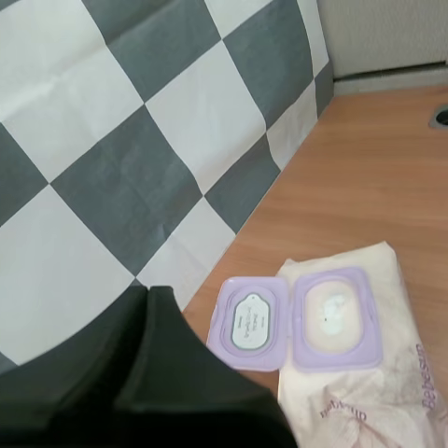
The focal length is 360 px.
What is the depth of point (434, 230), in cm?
41.1
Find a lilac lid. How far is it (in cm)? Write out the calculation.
Location: (247, 338)
Edges: (212, 318), (287, 326)
Apparent size = √((287 − 212)² + (326 − 318)²) = 75 px
Real size ≈ 7.0 cm
Distance = focal length × real size / apparent size = 360 × 7.0 / 75 = 33.6 cm
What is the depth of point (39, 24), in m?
0.362
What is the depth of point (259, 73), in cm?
54.5
